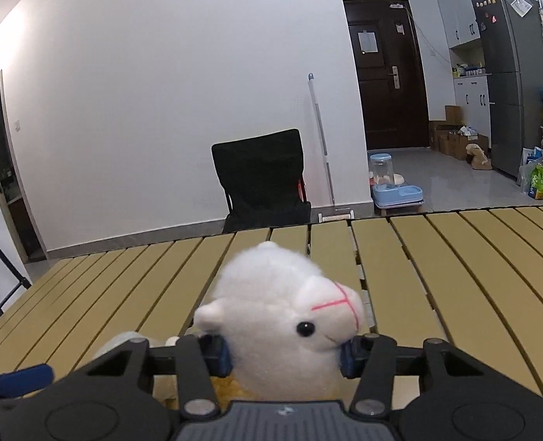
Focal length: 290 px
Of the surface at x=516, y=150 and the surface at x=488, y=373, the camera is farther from the surface at x=516, y=150.
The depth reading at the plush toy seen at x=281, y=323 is 94 millimeters.
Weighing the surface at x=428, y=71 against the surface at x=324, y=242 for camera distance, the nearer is the surface at x=324, y=242.
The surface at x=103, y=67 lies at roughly 1500 millimeters from the camera.
